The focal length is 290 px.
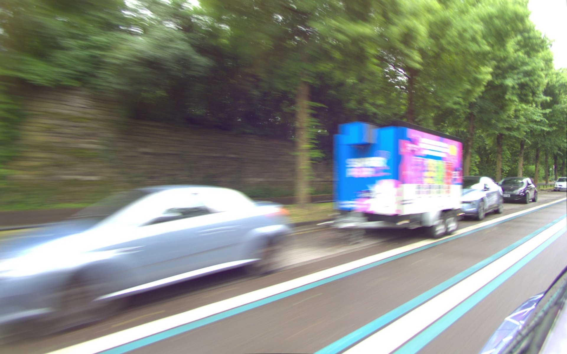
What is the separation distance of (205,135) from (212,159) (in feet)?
3.59

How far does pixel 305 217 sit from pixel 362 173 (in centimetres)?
236

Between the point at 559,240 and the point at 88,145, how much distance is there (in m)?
14.2

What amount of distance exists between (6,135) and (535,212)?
19530 mm

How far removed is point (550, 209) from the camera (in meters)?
13.4

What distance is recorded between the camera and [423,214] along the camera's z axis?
705 cm

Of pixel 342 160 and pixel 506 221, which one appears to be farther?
pixel 506 221

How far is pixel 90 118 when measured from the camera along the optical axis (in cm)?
1068

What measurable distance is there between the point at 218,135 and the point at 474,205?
1070cm

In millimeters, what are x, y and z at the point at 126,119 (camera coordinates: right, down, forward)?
(-5973, -2032, 11440)

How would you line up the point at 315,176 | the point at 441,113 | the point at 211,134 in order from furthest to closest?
the point at 441,113 > the point at 315,176 > the point at 211,134

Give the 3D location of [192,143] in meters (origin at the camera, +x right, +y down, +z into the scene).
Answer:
(-3.87, -1.30, 13.07)

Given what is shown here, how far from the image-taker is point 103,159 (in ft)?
35.3

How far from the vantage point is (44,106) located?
9880mm

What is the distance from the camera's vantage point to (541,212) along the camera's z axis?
1209 centimetres

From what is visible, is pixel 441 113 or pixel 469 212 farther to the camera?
pixel 441 113

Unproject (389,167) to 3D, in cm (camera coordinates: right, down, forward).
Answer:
(248, -14, 663)

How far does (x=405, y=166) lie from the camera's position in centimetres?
651

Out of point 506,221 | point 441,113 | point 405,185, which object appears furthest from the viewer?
point 441,113

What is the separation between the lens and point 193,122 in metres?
15.1

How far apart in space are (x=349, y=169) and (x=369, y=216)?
1.26 metres

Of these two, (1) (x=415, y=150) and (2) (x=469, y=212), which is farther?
(2) (x=469, y=212)

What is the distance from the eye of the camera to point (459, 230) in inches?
317
